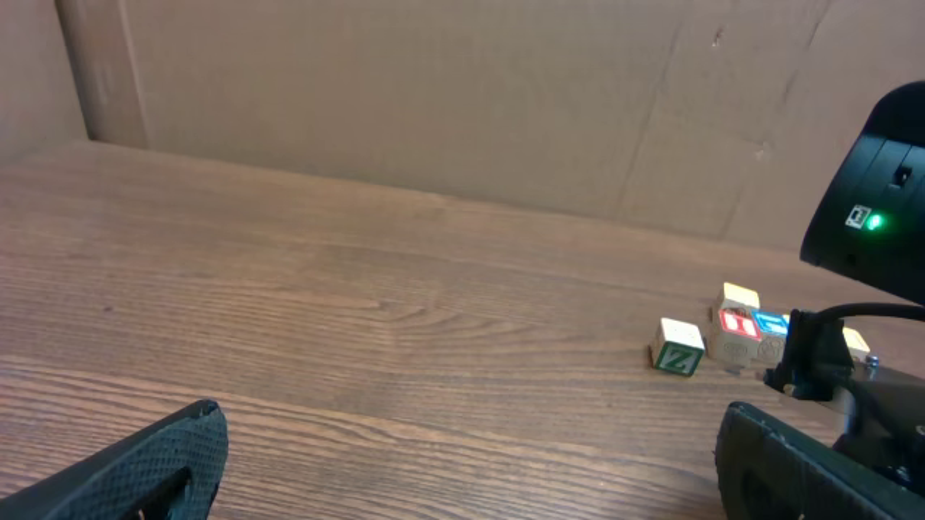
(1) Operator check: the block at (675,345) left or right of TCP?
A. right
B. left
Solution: A
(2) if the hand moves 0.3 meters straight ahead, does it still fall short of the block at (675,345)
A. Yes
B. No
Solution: B
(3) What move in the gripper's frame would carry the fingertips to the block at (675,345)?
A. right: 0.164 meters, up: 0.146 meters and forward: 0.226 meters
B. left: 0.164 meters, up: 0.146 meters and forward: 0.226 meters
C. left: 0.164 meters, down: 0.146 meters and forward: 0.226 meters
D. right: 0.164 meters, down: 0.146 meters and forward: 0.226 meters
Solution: D
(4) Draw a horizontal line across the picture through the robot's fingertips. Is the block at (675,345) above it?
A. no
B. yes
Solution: B
